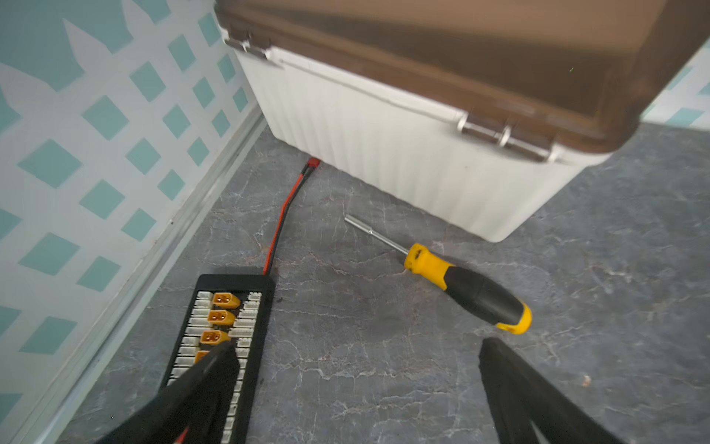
> what depth is the point at (208, 69) at
In millimetres, please. Digits only.
351
> Can you tell how far the point at (619, 228) is from the camera, in millimetres? Digits only.
262
> how far is the point at (208, 69) from the point at (176, 265) in real life
In millimetres, please. Digits only.
261
